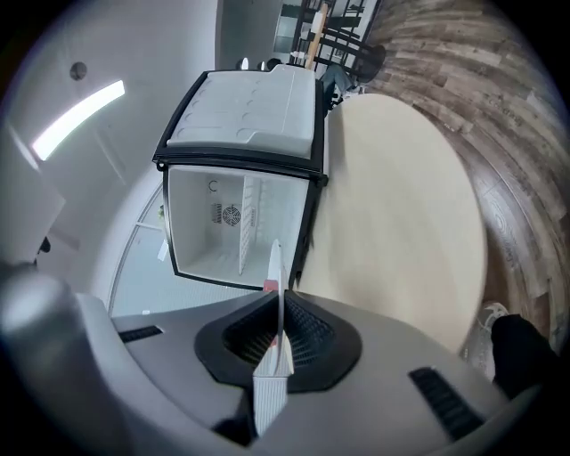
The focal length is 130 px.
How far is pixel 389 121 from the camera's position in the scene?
0.141 m

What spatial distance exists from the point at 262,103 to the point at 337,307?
1.494 ft

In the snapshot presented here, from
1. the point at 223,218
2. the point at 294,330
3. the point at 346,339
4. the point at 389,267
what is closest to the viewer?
the point at 346,339

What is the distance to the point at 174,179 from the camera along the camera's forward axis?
0.330 m

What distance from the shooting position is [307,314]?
0.072 m

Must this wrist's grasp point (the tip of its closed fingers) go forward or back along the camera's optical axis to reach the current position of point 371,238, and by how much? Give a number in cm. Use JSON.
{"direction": "forward", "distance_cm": 8.0}

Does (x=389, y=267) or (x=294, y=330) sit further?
(x=389, y=267)

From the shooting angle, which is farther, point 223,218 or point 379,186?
point 223,218

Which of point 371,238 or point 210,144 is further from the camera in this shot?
point 210,144

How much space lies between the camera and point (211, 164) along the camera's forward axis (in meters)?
0.303

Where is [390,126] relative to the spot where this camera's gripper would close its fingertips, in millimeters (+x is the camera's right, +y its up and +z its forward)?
(164, 204, 34)

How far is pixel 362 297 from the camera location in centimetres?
18.3

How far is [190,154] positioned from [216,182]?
0.249 metres

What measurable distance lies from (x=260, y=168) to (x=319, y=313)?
1.037 ft

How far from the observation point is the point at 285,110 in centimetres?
27.8

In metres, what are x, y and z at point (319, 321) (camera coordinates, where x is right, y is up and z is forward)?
(0.019, -0.052, 0.064)

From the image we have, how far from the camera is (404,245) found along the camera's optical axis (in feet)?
0.410

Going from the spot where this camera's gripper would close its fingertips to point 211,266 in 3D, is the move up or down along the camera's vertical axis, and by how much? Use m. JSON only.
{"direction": "down", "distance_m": 0.106}

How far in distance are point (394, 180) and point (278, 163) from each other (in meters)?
0.233

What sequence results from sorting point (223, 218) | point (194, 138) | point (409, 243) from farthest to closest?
1. point (223, 218)
2. point (194, 138)
3. point (409, 243)

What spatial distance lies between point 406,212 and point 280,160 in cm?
25.7

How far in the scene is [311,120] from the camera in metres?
0.263

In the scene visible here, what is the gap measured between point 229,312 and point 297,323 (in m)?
0.048

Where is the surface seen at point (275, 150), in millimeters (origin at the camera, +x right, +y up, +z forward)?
(-21, 174, 284)

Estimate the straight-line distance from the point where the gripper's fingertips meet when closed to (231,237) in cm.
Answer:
57.0

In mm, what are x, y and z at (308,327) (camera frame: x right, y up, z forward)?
(15, -62, 72)

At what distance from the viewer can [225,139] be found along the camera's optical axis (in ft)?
0.896
